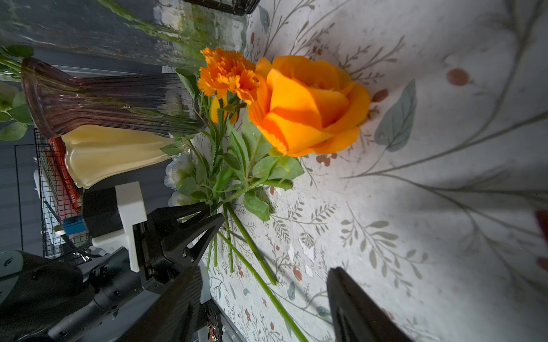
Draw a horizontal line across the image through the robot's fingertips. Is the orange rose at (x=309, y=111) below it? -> No.
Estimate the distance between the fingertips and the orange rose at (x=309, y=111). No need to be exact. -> About 79 mm.
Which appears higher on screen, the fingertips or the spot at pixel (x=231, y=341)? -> The fingertips.
